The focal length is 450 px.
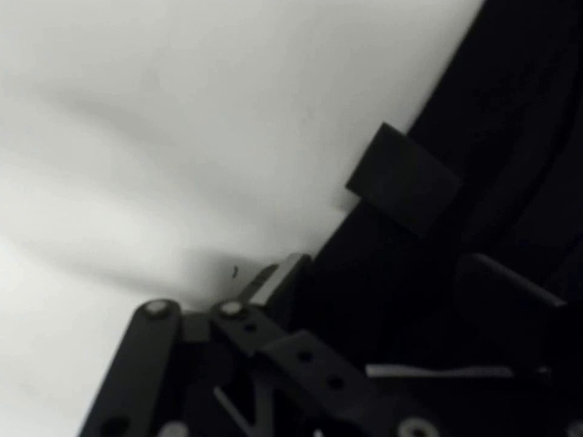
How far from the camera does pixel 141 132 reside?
0.141 metres

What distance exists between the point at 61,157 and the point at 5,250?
4.1 centimetres

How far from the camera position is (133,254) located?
157mm

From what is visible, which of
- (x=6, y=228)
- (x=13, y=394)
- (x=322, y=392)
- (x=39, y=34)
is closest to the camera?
(x=322, y=392)

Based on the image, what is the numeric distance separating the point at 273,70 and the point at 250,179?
1.40 inches

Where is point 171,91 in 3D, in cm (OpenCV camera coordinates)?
(-3.7, -3.9, 13.7)

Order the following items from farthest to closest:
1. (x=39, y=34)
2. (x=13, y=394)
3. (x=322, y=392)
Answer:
(x=13, y=394) → (x=39, y=34) → (x=322, y=392)

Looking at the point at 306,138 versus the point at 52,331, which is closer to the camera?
the point at 306,138

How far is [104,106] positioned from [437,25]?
0.104 m

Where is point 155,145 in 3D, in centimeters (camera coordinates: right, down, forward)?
(-4.4, -2.3, 14.3)

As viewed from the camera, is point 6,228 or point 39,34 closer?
point 39,34

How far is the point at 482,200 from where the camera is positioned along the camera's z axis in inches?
5.87

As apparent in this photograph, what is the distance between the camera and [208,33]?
0.431ft

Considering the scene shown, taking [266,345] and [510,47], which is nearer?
[266,345]

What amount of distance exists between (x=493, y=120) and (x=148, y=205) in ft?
0.378

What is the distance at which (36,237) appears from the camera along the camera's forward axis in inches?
6.03

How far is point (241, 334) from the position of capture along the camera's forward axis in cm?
11.3

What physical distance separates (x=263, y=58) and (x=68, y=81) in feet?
0.194

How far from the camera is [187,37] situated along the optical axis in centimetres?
13.2

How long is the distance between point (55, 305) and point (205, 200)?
0.070 metres

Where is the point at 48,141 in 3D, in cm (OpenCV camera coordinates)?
(-7.6, -2.4, 14.1)

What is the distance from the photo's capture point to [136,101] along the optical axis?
13.8 cm

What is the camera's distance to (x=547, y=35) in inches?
5.15
